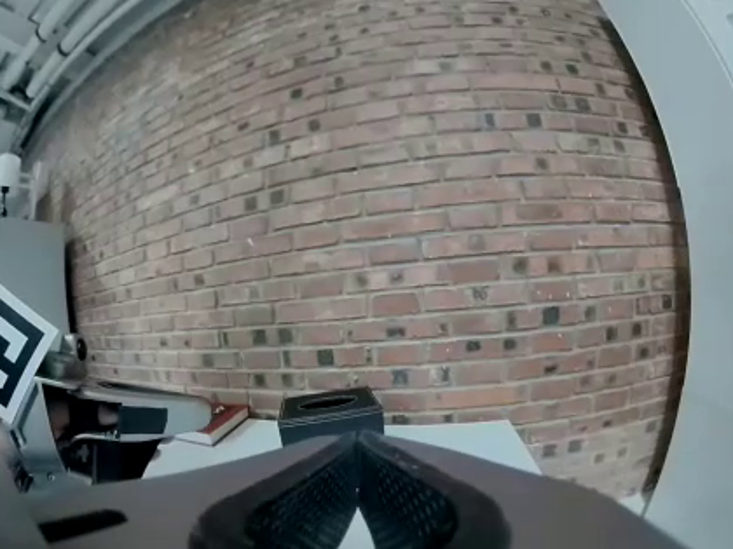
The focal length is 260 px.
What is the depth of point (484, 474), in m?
0.071
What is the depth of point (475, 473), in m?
0.073
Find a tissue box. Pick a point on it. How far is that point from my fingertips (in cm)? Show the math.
Where the fingertips would meet: pixel (347, 422), depth ≈ 10.7 cm
Tissue box: pixel (328, 413), depth ≈ 47.4 cm
Forward = object depth − fingertip depth = 47.4 − 10.7 = 36.7 cm
Right of the fingertips ≈ -5.8 cm
Down from the fingertips ≈ 16.5 cm
Total distance = √(forward² + right² + down²) = √(36.7² + (-5.8)² + 16.5²) = 40.7 cm
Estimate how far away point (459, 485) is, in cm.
6.5
